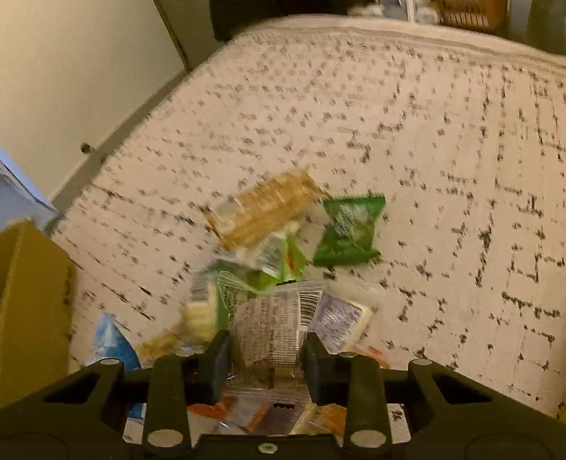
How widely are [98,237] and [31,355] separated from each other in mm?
173

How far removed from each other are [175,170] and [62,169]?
1.107 m

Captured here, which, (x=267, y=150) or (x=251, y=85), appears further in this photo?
(x=251, y=85)

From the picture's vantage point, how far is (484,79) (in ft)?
1.135

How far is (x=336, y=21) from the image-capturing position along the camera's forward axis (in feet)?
1.680

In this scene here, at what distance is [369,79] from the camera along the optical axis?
39.3 centimetres

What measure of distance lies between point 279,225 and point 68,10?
53.87 inches

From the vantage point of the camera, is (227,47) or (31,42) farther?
(31,42)

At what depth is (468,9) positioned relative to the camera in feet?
1.423

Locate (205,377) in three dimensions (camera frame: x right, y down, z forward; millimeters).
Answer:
(-20, 39, 85)

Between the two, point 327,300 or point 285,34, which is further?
point 285,34

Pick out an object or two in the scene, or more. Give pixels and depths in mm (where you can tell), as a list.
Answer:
- barcode (309, 304)
- green packet (351, 228): 246 mm

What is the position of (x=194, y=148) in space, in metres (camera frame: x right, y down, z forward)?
(-0.107, -0.100, 0.407)

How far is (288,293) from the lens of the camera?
0.135 meters

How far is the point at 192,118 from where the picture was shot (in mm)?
450

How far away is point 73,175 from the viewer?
121.5cm

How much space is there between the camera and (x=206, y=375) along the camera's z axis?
8.6 cm

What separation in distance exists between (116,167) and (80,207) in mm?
73
